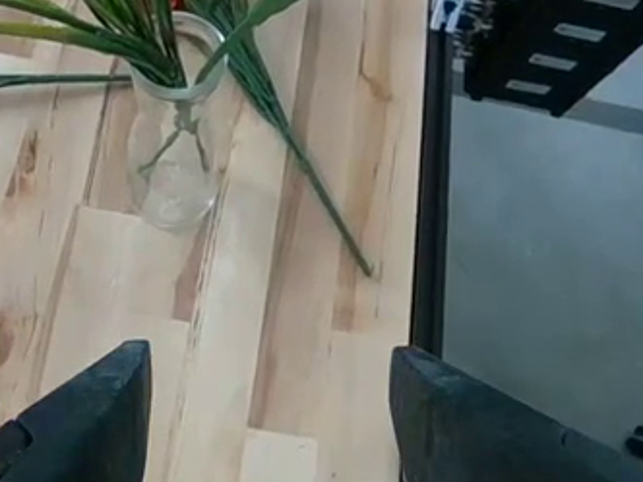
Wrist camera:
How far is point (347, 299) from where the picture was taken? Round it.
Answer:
About 0.41 meters
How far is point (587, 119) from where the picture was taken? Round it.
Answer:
About 1.67 meters
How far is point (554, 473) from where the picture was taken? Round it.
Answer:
About 0.07 meters
